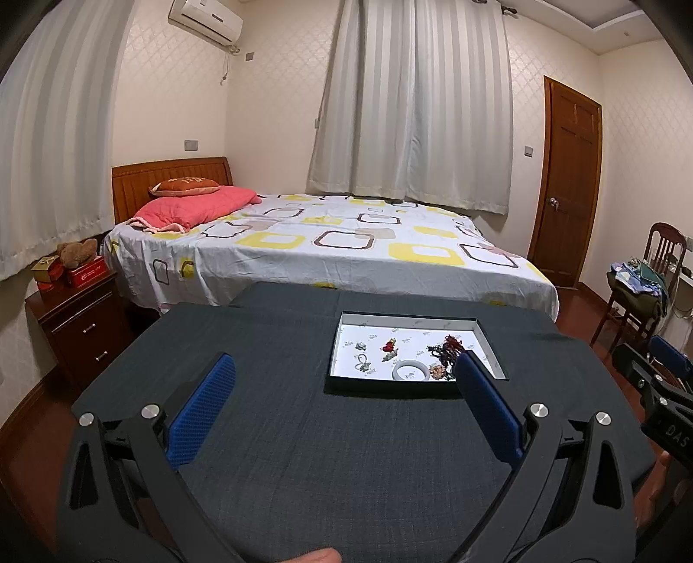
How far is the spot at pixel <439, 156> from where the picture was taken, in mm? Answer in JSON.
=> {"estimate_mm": 1850}
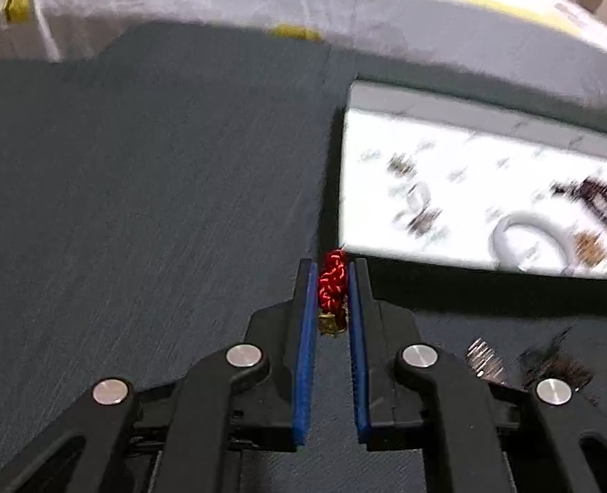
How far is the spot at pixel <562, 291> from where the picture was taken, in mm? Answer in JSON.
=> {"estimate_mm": 234}
